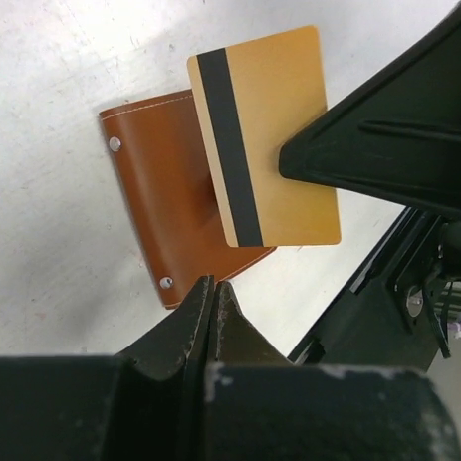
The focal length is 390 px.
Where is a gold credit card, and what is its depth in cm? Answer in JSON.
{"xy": [257, 89], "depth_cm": 15.0}
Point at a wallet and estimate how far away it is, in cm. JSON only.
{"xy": [153, 134], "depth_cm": 19.0}
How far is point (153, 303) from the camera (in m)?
0.209
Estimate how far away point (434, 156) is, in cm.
12.8
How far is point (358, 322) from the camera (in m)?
0.324
